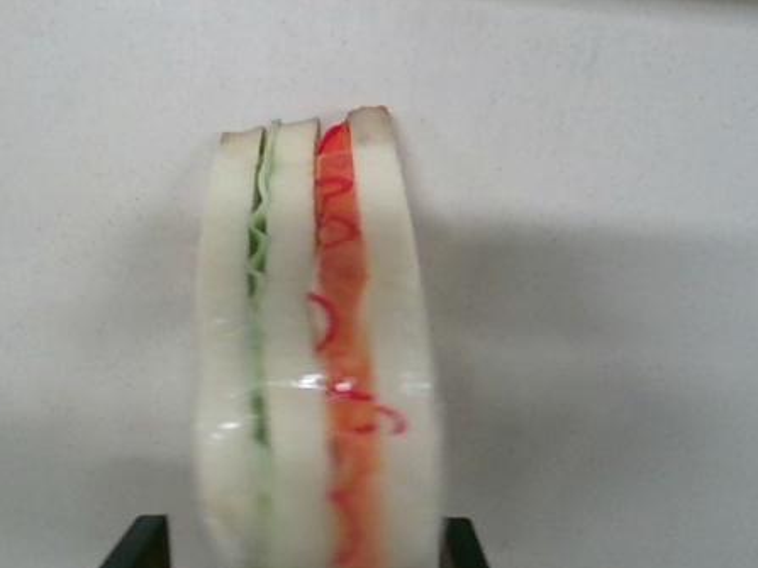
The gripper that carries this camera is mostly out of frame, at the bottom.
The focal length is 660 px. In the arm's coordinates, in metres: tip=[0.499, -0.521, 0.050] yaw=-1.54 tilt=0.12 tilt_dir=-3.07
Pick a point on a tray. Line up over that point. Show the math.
Tray: pixel (648, 153)
Going straight down, the gripper lands at: (308, 541)
Gap right in the image ≈ 0.096 m
Gap up in the image ≈ 0.091 m
Image right, in the arm's axes = (cos(yaw), sin(yaw)) = (cos(-1.54), sin(-1.54)) = (0.031, -1.000)
Image up, in the arm's axes = (-sin(yaw), cos(yaw)) = (1.000, 0.031)
Move = gap right × image right + gap up × image up = 0.096 × (0.031, -1.000) + 0.091 × (1.000, 0.031) = (0.094, -0.093) m
New position = tip + move = (0.499, -0.521) + (0.094, -0.093) = (0.593, -0.614) m
Distance to move = √(0.094² + (-0.093)²) = 0.132 m
Lined up already (within 0.02 m)? 0.132 ≥ 0.02, so no
